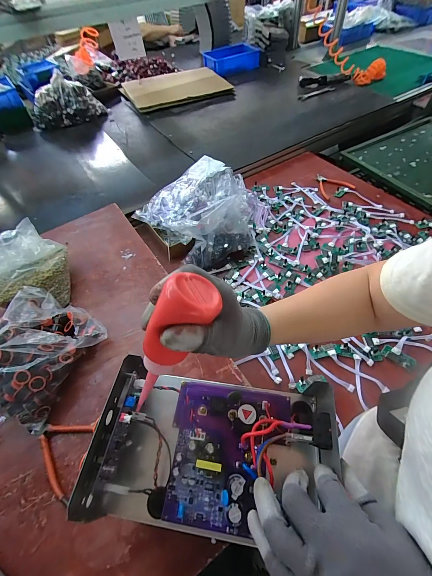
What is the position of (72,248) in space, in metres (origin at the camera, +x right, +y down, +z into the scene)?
(-0.375, -0.104, 0.687)

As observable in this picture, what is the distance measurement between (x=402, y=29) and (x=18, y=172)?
8.634ft

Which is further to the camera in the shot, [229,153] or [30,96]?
[30,96]

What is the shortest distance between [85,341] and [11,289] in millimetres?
218

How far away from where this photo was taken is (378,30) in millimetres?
1843

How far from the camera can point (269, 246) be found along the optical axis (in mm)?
757

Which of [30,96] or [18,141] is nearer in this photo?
[18,141]

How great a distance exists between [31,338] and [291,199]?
80.7 centimetres

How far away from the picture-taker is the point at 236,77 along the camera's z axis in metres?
1.480

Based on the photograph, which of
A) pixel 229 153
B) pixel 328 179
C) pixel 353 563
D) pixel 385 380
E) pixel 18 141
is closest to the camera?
pixel 353 563

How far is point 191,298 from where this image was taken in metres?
0.203

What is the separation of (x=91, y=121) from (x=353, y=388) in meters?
1.499

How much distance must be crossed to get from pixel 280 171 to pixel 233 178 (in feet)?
0.899

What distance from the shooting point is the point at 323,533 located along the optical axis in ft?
0.610

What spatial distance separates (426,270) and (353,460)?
26.1 centimetres

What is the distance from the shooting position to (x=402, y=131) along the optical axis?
1139 millimetres

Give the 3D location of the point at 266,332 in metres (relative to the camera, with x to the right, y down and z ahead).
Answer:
(0.055, 0.047, 0.283)

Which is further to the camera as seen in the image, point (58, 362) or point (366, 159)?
point (366, 159)

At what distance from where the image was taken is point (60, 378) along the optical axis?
463 mm

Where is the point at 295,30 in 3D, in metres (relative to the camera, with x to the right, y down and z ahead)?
(0.526, -1.704, 1.746)

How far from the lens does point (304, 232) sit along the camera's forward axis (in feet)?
2.578

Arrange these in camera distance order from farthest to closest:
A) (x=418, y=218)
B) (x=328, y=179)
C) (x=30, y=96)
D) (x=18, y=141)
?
(x=30, y=96) > (x=18, y=141) > (x=328, y=179) > (x=418, y=218)

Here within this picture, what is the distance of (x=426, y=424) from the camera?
7.41 inches
